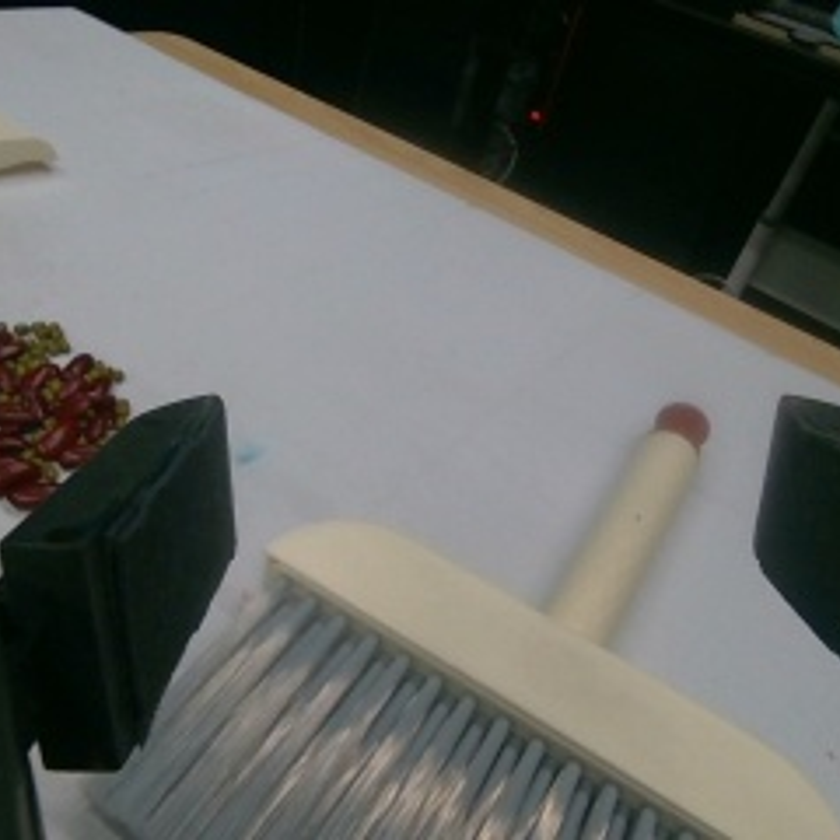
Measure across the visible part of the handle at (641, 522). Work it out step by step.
Real size ≈ 2.1 cm
Edge pixels: (610, 506), (663, 534)
Size in the image = sqrt((663 - 610)^2 + (534 - 506)^2) = 60 px
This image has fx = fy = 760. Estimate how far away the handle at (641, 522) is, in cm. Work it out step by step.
Depth = focal length * real size / size in the image = 760 * 2.1 / 60 = 26.6 cm
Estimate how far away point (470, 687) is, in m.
0.203
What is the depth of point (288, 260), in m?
0.373
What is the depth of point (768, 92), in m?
1.522
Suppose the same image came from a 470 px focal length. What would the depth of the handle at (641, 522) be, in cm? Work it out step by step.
Depth = focal length * real size / size in the image = 470 * 2.1 / 60 = 16.4 cm
